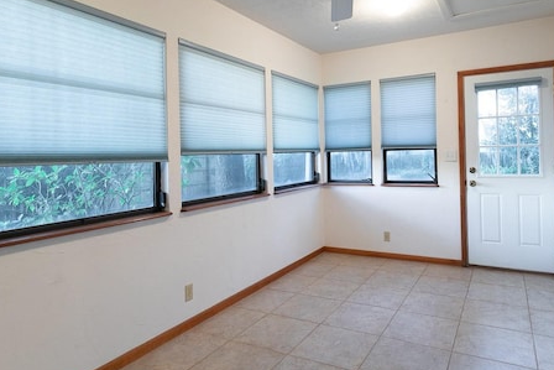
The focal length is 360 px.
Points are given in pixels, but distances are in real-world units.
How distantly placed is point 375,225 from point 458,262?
99 cm

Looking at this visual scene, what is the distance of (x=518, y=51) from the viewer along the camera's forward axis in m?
3.34

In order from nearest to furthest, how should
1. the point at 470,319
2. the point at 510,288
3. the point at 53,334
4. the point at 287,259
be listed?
the point at 53,334 < the point at 470,319 < the point at 510,288 < the point at 287,259

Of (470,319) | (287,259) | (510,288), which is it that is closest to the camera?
(470,319)

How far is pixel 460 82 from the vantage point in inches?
143

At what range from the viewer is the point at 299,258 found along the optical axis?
4219 mm

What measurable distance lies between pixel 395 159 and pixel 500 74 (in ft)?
4.72

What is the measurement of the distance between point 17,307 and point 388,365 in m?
2.03

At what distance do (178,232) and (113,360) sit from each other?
85cm

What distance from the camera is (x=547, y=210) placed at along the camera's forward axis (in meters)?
3.37

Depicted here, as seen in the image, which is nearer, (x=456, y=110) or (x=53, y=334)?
(x=53, y=334)

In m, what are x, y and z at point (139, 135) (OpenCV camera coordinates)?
(-0.89, -0.33, 2.43)

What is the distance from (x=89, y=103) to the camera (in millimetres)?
2158

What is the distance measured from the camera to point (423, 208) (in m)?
4.01

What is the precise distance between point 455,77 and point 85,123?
350 cm

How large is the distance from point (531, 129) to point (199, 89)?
323cm

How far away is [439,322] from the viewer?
8.85ft

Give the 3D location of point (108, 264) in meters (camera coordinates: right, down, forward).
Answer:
(-1.00, 0.46, 2.31)

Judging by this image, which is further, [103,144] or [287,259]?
[287,259]

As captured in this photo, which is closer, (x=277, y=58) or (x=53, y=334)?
(x=53, y=334)

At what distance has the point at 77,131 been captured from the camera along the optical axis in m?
2.11

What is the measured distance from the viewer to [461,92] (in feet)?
11.9

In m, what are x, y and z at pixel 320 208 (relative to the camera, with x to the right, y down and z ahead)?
(0.58, 0.29, 4.62)
